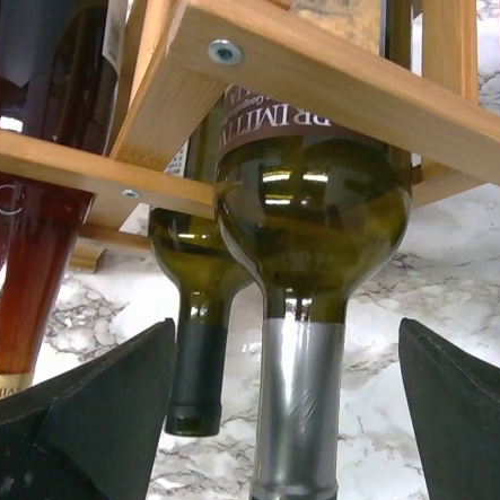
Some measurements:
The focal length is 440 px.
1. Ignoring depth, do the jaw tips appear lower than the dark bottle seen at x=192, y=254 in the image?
Yes.
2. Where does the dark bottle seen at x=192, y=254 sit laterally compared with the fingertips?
Should be 0.051 m to the left.
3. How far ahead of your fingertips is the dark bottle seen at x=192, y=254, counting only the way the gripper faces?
About 0.076 m, forward only.
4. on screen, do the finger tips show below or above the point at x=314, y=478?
In the camera image, the finger tips are above the point at x=314, y=478.
